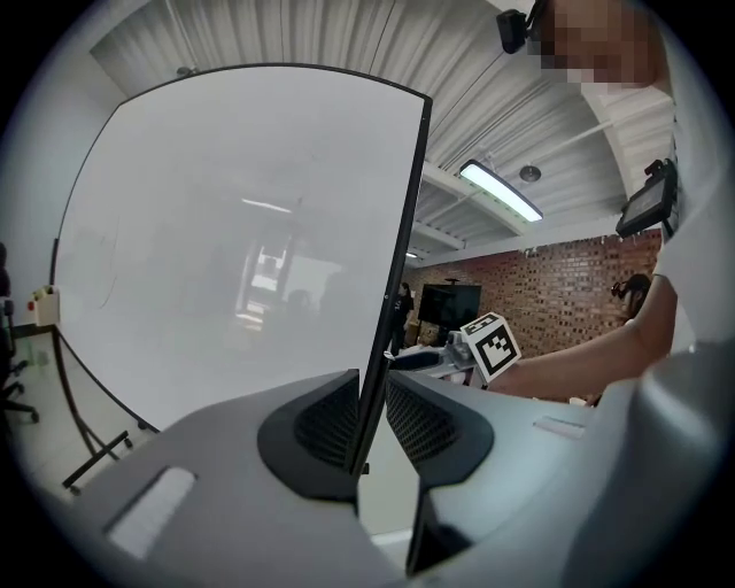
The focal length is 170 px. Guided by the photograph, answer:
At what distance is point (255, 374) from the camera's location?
0.214 metres

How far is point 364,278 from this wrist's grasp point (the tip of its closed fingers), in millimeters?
148

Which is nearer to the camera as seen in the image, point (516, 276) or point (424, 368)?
point (424, 368)

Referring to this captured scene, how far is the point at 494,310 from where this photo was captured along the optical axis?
7.951 ft

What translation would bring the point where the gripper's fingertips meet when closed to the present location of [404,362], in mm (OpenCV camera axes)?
(48, 67, 157)

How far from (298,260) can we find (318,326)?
96mm

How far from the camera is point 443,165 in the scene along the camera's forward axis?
168.6cm

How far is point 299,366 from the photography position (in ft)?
0.740

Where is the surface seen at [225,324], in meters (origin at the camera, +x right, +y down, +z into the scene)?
(-0.209, 0.052, 0.205)

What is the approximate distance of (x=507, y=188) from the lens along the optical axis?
3.961ft

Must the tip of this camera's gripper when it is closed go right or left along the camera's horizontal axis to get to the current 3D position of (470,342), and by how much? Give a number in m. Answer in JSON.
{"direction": "right", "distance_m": 0.128}

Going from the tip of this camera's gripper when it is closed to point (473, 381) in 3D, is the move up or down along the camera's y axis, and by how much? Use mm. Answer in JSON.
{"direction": "down", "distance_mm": 77}

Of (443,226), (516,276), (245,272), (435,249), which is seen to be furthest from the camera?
(435,249)

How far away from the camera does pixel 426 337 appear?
3.338 m

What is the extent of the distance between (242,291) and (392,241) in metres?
0.224

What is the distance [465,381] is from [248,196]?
0.416m

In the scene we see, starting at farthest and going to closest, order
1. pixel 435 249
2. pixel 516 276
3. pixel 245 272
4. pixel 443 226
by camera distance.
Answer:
pixel 435 249 → pixel 443 226 → pixel 516 276 → pixel 245 272

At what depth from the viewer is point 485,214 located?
7.594 feet

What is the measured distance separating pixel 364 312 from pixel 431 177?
6.822 feet

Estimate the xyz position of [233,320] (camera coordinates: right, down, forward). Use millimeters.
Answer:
(-195, 46, 208)

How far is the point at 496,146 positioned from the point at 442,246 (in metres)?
2.804

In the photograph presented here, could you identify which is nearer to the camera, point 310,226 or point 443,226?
point 310,226

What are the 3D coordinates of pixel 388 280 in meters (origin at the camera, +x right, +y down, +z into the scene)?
(0.026, -0.011, 0.247)

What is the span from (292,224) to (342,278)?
104 mm

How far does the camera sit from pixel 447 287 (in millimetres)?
2598

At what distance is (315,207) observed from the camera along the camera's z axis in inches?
8.93

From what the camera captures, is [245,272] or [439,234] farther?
[439,234]
